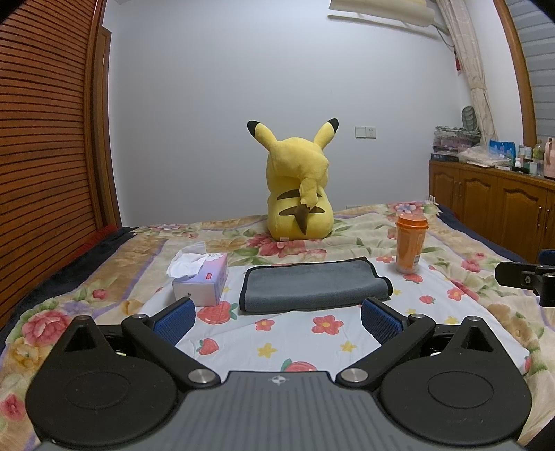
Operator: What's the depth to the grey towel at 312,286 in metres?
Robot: About 0.535 m.
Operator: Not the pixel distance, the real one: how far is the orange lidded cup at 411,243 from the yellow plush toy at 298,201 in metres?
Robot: That's roughly 0.419 m.
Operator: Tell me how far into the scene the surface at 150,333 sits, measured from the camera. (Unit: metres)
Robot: About 0.080 m.
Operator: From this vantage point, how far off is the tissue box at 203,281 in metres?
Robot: It's roughly 0.493 m from the lens.
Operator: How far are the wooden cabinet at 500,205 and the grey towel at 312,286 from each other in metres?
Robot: The distance is about 1.427 m.
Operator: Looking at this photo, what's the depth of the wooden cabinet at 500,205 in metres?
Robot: 1.130 m from the camera.
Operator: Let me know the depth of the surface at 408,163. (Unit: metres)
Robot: Approximately 1.880 m.
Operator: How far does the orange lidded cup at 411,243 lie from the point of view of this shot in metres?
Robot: I'd estimate 0.559 m.
